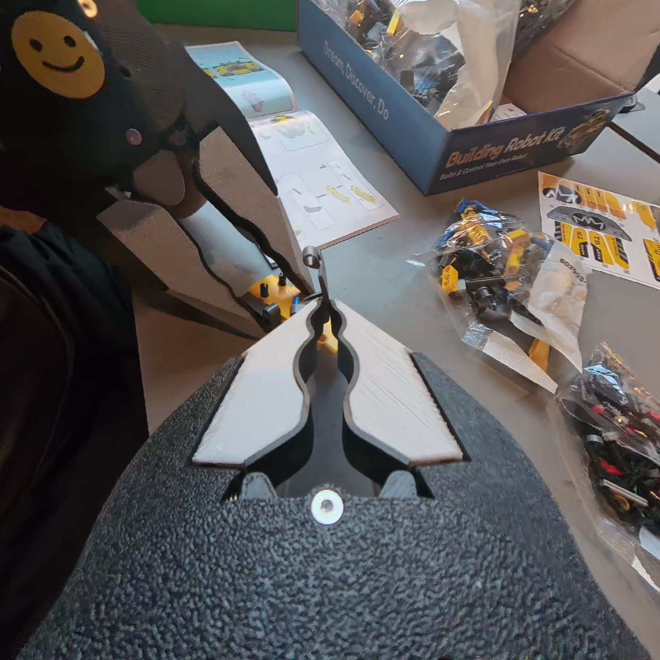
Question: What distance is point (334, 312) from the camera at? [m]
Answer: Point (334, 312) sits about 0.127 m away.

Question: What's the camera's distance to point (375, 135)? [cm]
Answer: It's 30.0 cm away.

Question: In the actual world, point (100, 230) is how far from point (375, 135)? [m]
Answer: It comes to 0.286 m.

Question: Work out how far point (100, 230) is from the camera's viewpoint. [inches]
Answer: It's roughly 4.8 in from the lens.

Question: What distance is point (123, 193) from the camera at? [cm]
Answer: Maybe 12.7 cm.

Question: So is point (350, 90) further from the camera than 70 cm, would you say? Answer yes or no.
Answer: no

